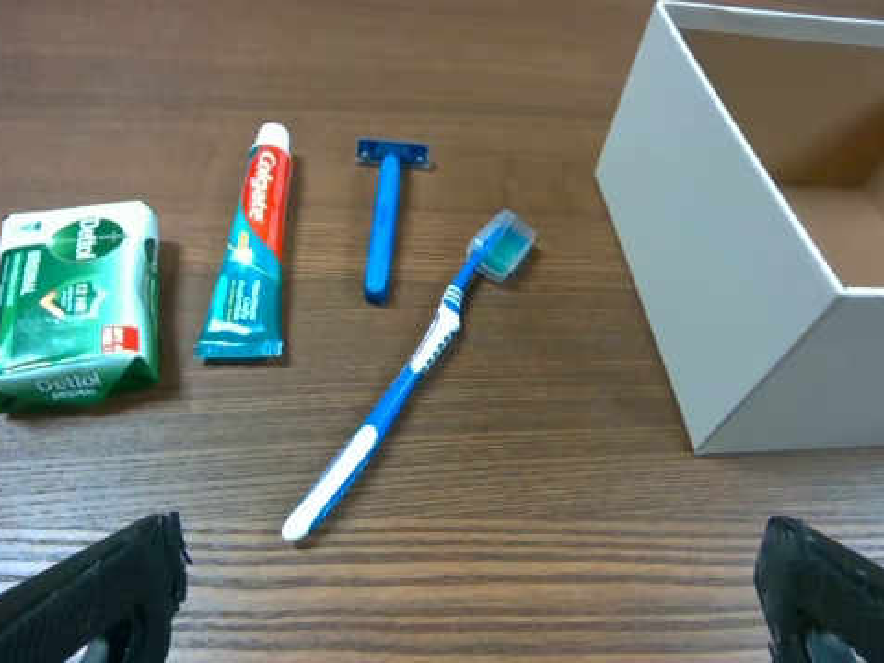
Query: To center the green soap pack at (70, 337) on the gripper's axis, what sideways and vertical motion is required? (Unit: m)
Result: left 0.147 m, down 0.024 m
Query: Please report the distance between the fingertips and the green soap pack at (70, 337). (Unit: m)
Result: 0.192 m
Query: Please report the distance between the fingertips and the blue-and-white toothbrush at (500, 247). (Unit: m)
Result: 0.218 m
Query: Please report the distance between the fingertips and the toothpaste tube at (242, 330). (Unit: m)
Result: 0.183 m
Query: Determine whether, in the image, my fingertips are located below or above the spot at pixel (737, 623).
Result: above
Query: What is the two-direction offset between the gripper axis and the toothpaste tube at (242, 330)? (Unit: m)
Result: left 0.097 m, down 0.036 m
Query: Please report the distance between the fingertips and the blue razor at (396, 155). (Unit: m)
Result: 0.268 m
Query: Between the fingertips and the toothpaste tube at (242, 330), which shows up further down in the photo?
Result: the fingertips
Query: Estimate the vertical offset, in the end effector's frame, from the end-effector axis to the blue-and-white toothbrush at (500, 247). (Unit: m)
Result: down 0.022 m
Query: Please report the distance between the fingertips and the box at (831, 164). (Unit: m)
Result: 0.379 m
